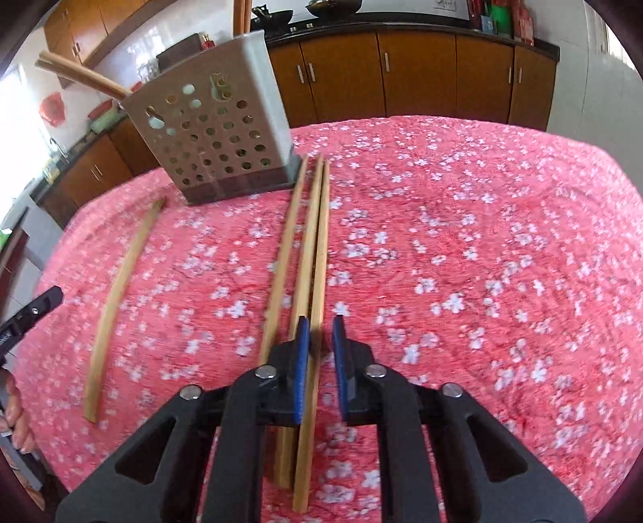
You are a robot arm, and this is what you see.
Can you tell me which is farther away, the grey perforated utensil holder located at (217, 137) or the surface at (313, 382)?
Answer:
The grey perforated utensil holder located at (217, 137).
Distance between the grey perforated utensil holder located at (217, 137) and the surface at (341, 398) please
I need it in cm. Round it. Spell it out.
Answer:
Twenty-one centimetres.
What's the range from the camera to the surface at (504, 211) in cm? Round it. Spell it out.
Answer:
Sixteen centimetres.
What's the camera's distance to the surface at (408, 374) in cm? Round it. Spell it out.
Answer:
Eleven centimetres.
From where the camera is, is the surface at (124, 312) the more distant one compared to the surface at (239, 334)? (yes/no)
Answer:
Yes.
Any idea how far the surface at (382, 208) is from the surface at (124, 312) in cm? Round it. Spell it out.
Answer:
Twenty-four centimetres.
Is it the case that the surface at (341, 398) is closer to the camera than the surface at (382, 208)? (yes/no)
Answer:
Yes.
